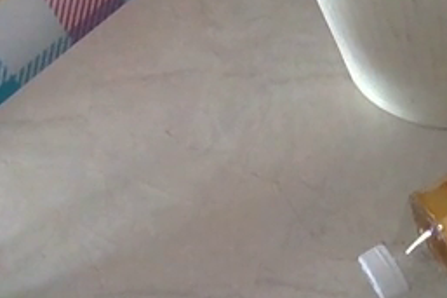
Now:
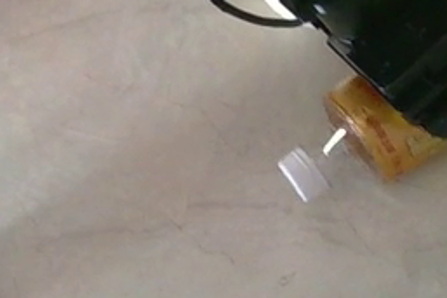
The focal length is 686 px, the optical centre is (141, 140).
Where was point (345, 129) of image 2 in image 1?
[431, 232]
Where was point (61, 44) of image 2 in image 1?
[143, 96]
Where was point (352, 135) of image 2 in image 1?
[439, 239]
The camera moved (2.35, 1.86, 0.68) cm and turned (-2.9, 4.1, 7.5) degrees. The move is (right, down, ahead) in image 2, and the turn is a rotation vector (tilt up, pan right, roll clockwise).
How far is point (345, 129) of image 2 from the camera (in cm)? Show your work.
Match in image 1: (431, 232)
Lens distortion: small
With the camera's turn undone = (431, 232) rotated by (2.9, -4.1, -7.5) degrees = (381, 161)
Parallax in x = 381 - 345 = 36 px
Pixels from centre = 381 - 141 = 240 px
Depth = (focal length · move right - pixels from centre · move ahead) / parallax = (686 · 2.35 - 240 · 0.68) / 36 = (1612.1 - 163.2) / 36 = 1448.9 / 36 = 40.2 cm
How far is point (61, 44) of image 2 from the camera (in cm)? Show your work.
Match in image 1: (143, 96)
Lens distortion: small
With the camera's turn undone = (143, 96) rotated by (2.9, -4.1, -7.5) degrees = (86, 64)
Parallax in x = 86 - 61 = 25 px
Pixels from centre = 86 - 141 = -55 px
Depth = (focal length · move right - pixels from centre · move ahead) / parallax = (686 · 2.35 - (-55) · 0.68) / 25 = (1612.1 - (-37.4)) / 25 = 1649.5 / 25 = 66.0 cm
